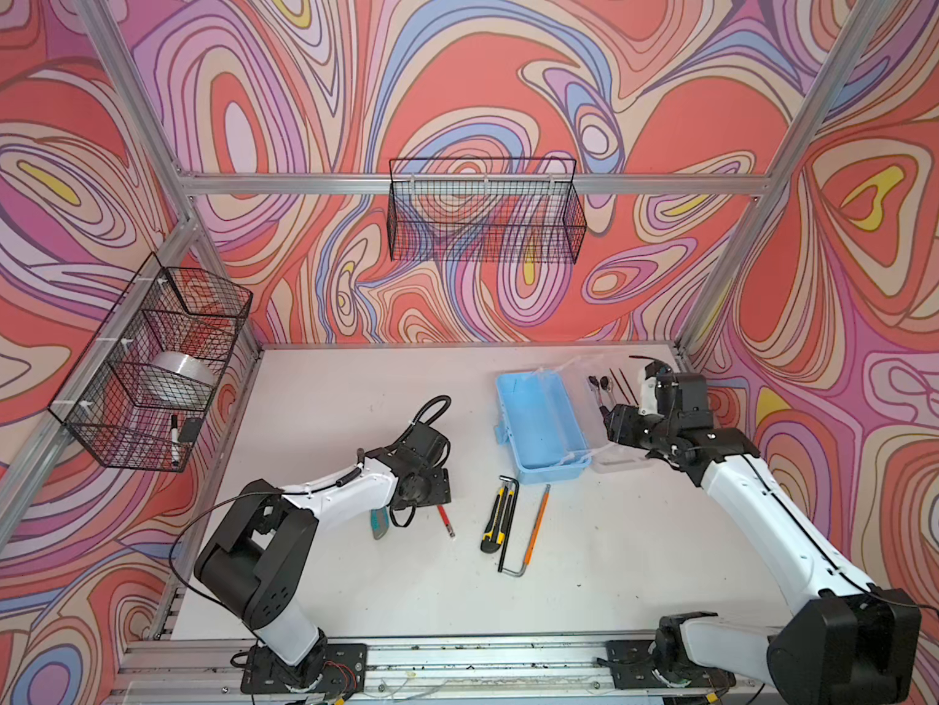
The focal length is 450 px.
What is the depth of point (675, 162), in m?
0.925
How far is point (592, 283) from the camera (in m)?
1.145
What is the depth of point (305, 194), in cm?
96.0
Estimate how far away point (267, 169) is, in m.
0.912
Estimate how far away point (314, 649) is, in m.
0.654
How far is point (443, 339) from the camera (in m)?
1.267
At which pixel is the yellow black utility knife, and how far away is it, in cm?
(495, 534), 88.7 cm
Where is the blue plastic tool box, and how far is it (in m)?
(543, 440), 1.041 m
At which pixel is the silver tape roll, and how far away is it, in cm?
(171, 365), 74.9 cm
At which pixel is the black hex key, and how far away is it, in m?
(515, 497), 0.947 m
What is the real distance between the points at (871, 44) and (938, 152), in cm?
25.7
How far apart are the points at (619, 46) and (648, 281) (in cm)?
52.9
